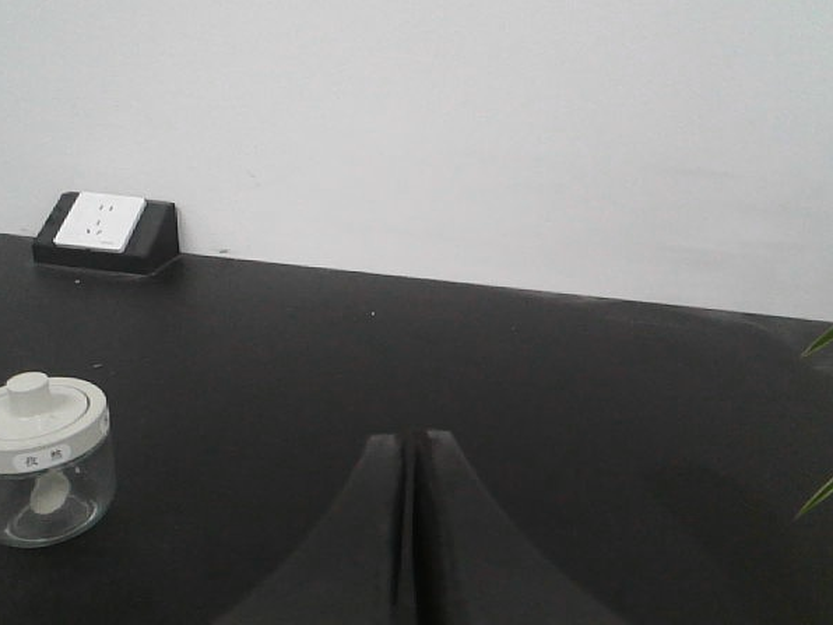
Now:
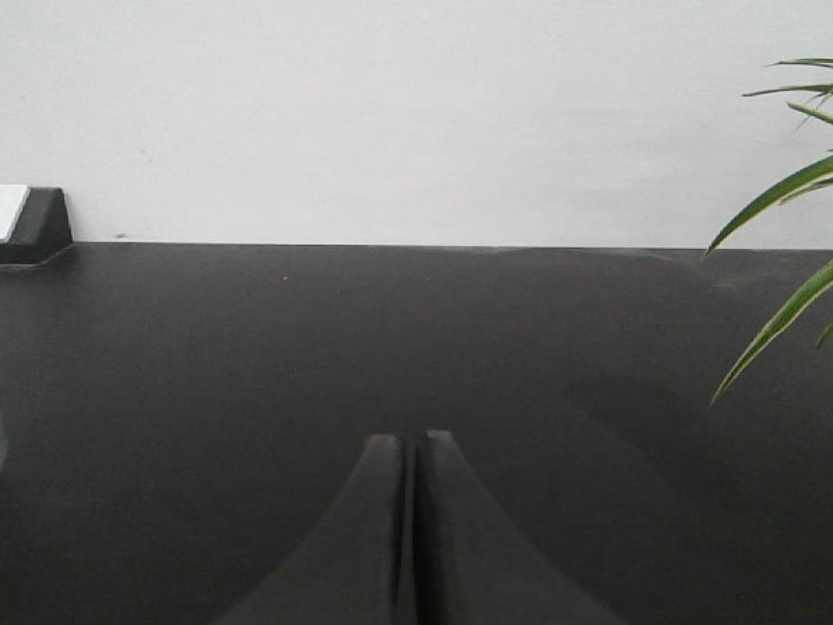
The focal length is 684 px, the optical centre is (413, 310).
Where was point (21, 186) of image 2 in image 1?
[139, 199]
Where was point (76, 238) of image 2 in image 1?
[182, 249]
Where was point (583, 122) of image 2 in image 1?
[690, 181]
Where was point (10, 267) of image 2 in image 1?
[122, 276]
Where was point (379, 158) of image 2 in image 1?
[477, 200]
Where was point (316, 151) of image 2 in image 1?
[416, 188]
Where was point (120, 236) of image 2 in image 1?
[223, 252]
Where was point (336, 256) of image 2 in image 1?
[424, 292]
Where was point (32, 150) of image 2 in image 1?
[152, 165]
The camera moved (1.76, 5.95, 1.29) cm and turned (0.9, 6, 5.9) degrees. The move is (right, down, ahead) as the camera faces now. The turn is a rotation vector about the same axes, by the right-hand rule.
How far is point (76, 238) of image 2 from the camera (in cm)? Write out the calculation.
Match in image 1: (182, 249)
Lens distortion: small
With the camera's turn undone = (182, 249) rotated by (-0.9, -6, -5.9) degrees = (95, 286)
Parallax in y = 286 - 238 = 48 px
Pixels from centre = 286 - 310 = -24 px
Depth = (focal length * move down - pixels from centre * move ahead) / parallax = (684 * 5.95 - (-24) * 1.29) / 48 = (4069.8 - (-30.96)) / 48 = 4100.76 / 48 = 85.4 cm
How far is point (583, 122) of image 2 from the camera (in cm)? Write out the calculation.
Match in image 1: (690, 181)
Lens distortion: small
With the camera's turn undone = (690, 181) rotated by (-0.9, -6, -5.9) degrees = (596, 173)
Parallax in y = 173 - 122 = 51 px
Pixels from centre = 173 - 310 = -137 px
Depth = (focal length * move down - pixels from centre * move ahead) / parallax = (684 * 5.95 - (-137) * 1.29) / 51 = (4069.8 - (-176.73)) / 51 = 4246.53 / 51 = 83.3 cm
